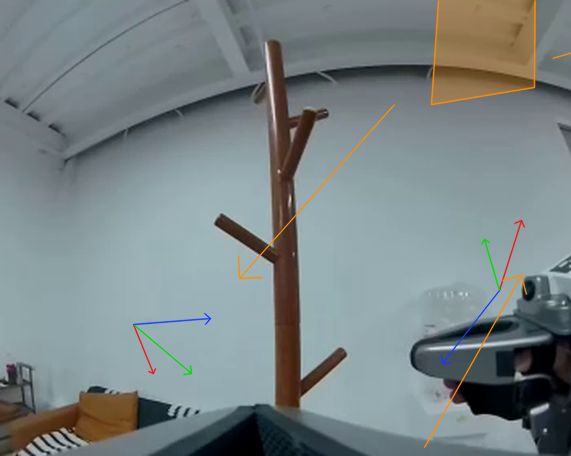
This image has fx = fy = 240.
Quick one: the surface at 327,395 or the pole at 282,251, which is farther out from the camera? surface at 327,395
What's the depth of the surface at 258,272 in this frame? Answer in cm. 131
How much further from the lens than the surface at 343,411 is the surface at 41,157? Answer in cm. 73
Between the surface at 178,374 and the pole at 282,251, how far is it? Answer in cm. 135
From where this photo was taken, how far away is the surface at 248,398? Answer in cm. 106
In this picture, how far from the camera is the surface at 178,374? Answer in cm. 117
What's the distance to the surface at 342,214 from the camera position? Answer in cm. 133
